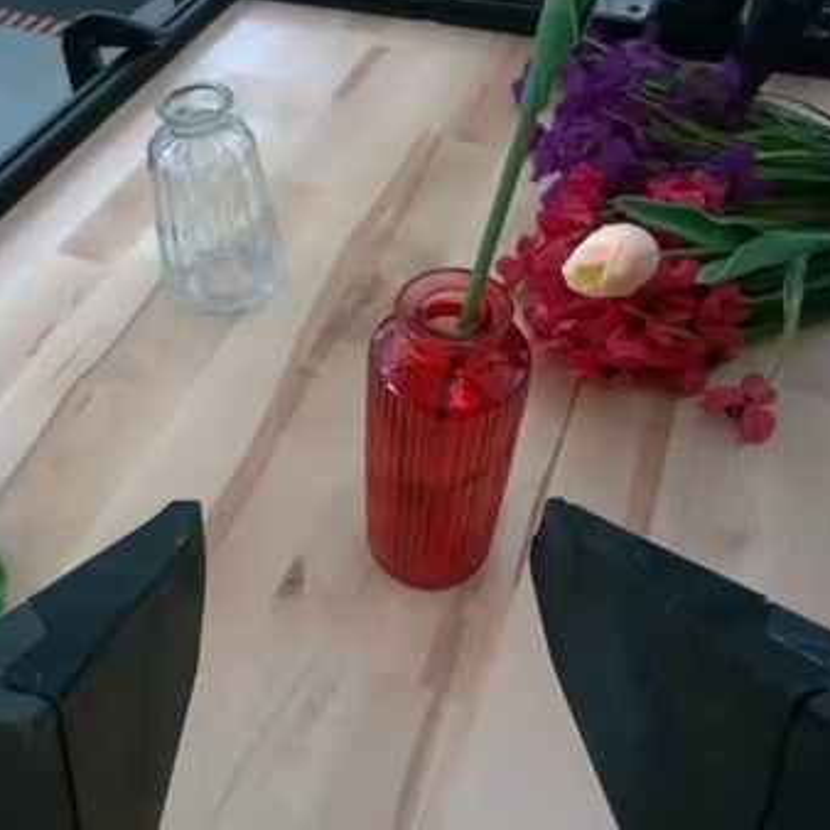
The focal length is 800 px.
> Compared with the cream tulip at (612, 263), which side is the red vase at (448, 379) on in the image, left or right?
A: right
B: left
B
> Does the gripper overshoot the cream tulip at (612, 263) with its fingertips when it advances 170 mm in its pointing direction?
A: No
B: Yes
A
